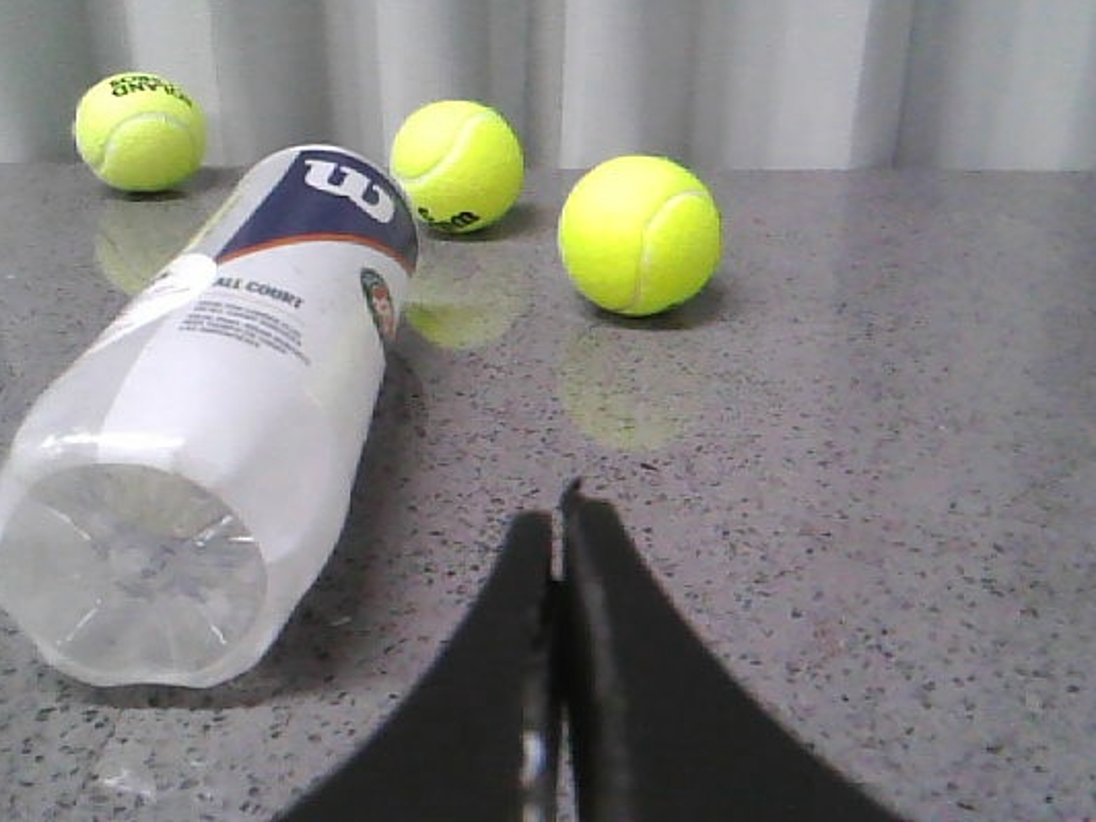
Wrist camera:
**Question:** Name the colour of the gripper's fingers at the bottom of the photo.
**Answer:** Black

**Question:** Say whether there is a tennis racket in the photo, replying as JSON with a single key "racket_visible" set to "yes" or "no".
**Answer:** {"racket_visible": "no"}

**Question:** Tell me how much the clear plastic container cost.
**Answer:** The photo doesn't show what the container cost, so I can't tell.

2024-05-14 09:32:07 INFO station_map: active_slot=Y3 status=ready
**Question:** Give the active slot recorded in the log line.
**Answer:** Y3

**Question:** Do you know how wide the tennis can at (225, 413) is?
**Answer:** It's about 71 millimetres across.

